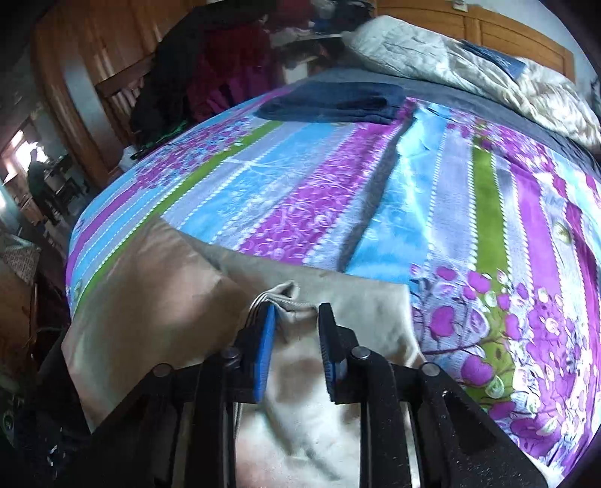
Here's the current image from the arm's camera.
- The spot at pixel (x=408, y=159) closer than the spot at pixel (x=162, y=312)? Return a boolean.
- false
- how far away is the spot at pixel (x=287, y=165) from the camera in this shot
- That's 35.0 centimetres.
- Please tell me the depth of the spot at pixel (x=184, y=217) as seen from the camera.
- Its depth is about 30.7 centimetres.
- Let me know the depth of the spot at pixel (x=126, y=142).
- Somewhere near 94.8 centimetres.
